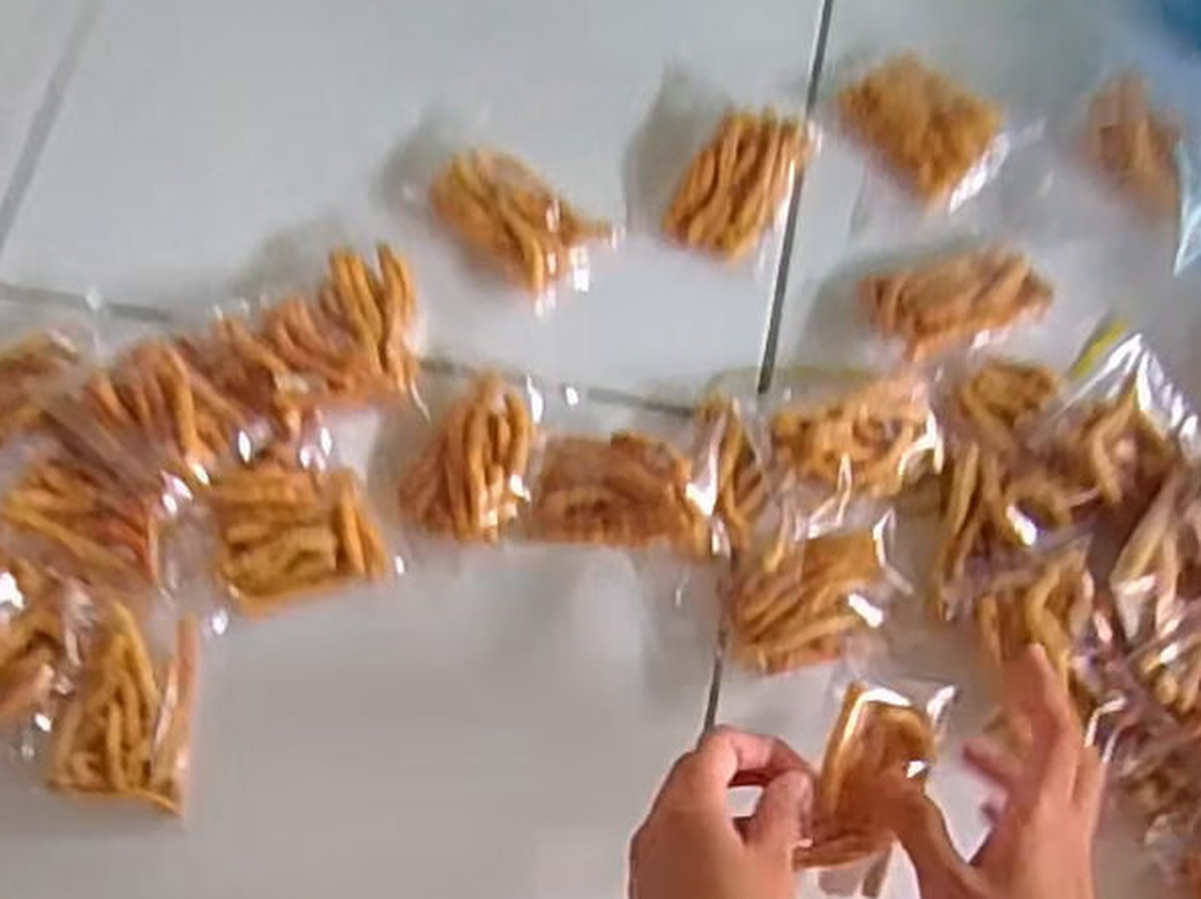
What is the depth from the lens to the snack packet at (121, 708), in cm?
55.6
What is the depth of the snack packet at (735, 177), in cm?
64.8
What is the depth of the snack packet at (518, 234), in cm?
64.3
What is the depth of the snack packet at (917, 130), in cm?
65.3
